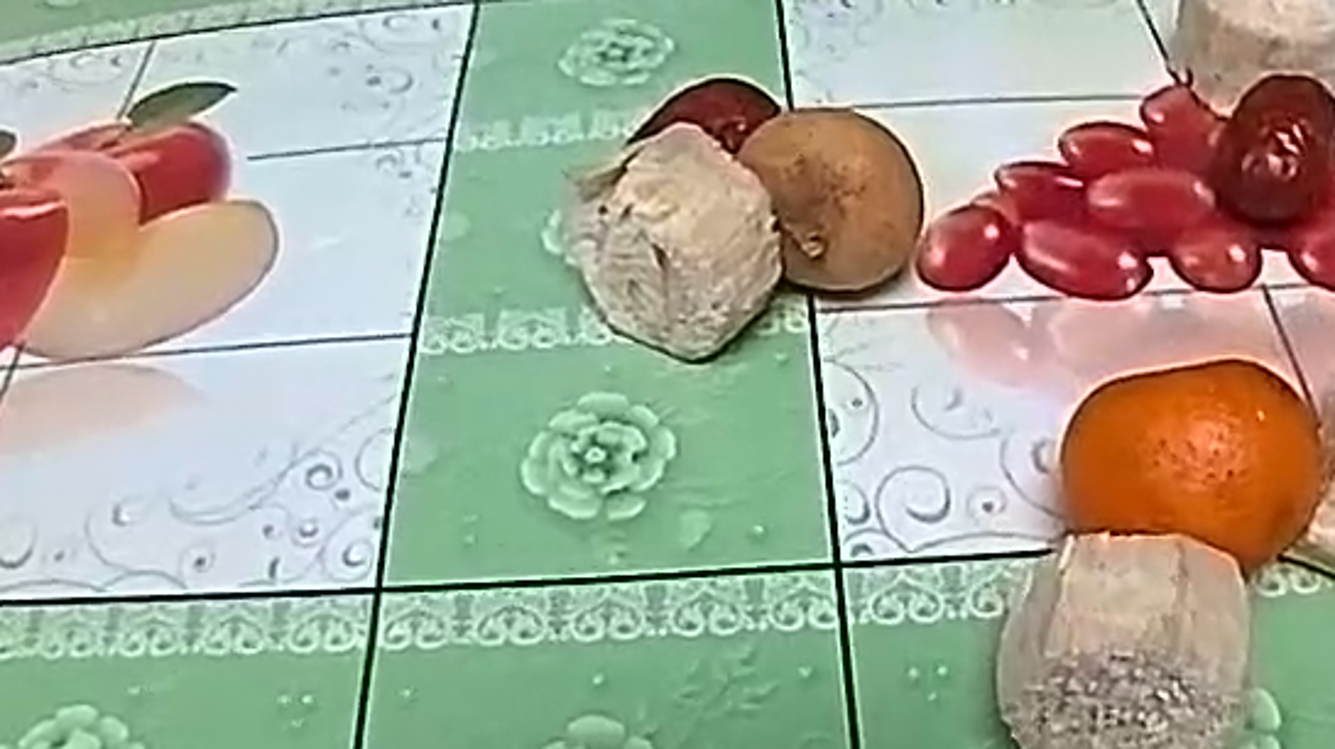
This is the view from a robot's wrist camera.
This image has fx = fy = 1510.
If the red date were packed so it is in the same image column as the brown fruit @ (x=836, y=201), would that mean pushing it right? no
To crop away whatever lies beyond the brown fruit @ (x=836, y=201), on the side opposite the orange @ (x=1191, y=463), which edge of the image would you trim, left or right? left
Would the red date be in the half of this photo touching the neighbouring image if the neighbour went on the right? yes
